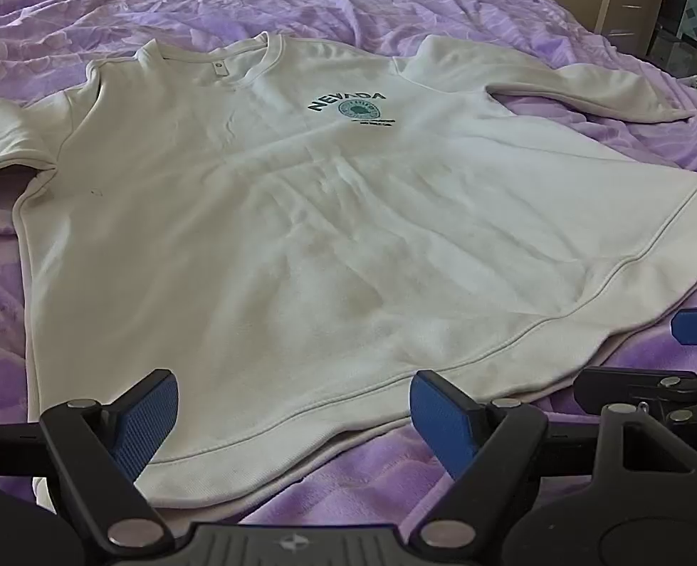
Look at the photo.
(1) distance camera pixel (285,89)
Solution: 22.5 inches
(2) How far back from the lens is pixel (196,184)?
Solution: 16.3 inches
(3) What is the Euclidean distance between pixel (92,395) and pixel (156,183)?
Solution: 8.7 inches
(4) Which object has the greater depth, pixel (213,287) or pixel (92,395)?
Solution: Pixel (213,287)
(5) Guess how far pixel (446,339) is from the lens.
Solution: 11.9 inches
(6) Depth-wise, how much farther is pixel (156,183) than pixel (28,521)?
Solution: 13.8 inches
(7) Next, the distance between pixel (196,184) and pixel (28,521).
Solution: 15.1 inches
